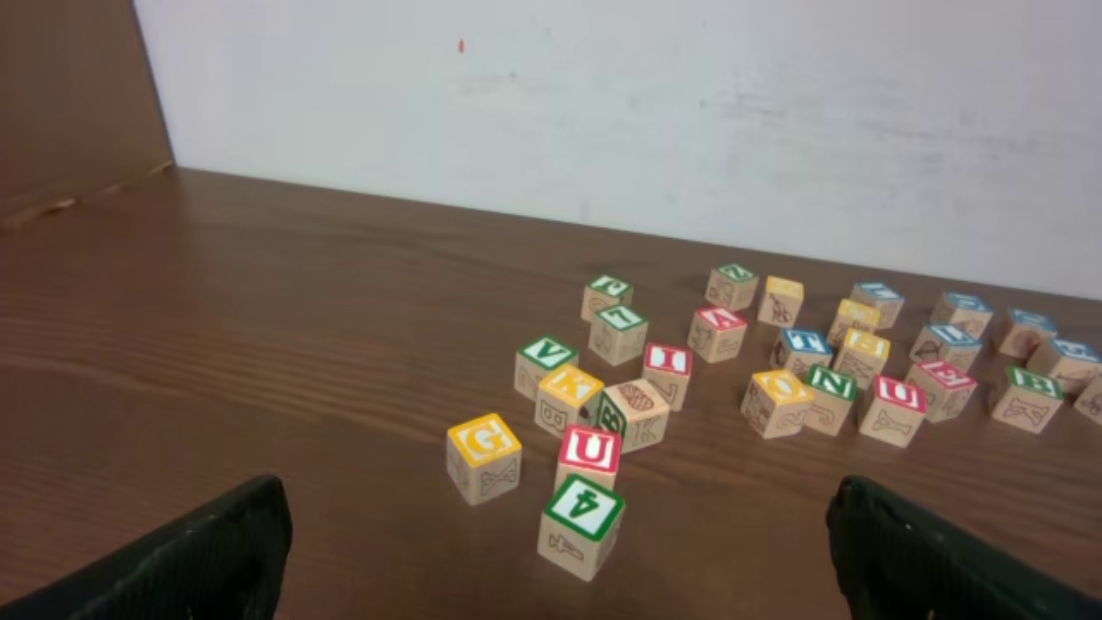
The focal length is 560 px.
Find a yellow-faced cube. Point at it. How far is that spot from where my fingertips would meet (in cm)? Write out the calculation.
Where the fingertips would meet: pixel (549, 508), depth ~ 9.5 cm
Yellow-faced cube: pixel (779, 398), depth ~ 34.2 cm
Forward = object depth - fingertip depth = 34.2 - 9.5 = 24.7 cm
Right of the fingertips ~ 13.8 cm
Down from the fingertips ~ 2.0 cm
Straight-line distance = sqrt(forward**2 + right**2 + down**2) = sqrt(24.7**2 + 13.8**2 + 2.0**2) = 28.4 cm
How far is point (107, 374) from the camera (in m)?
0.349
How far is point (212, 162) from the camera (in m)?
0.658
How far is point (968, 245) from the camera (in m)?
0.572
